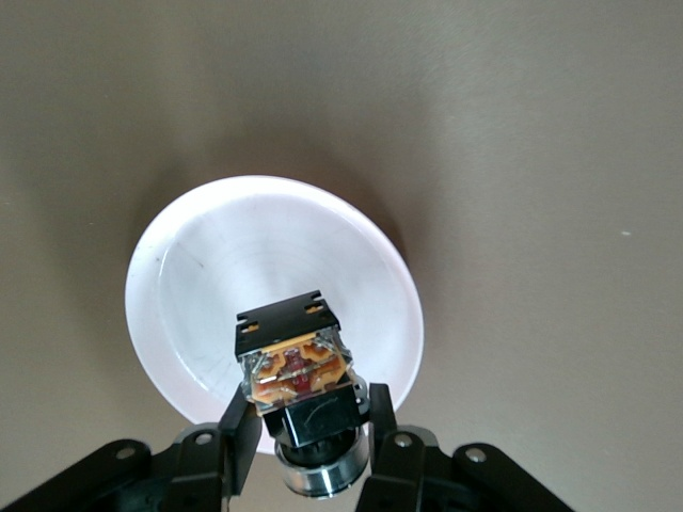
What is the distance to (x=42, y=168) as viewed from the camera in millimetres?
255

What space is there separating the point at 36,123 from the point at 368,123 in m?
0.200

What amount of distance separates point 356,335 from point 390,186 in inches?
3.68

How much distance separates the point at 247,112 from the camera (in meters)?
0.228

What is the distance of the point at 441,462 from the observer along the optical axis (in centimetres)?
11.3

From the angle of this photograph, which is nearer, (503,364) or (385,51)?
(385,51)

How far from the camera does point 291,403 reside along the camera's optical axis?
0.450 feet

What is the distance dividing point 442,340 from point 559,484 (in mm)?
135

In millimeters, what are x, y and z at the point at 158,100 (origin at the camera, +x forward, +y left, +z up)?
(233, 105, 89)

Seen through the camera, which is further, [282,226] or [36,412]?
[36,412]

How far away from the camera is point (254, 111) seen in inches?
8.96

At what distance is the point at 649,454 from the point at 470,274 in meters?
0.170

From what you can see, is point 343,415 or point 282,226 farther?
point 282,226

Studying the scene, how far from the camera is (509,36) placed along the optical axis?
0.201 metres

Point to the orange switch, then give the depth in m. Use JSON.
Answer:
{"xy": [297, 368], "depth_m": 0.138}

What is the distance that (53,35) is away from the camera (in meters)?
0.229

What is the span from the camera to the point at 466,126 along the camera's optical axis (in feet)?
0.709

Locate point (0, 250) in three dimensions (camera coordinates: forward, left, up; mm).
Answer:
(278, 233, 5)
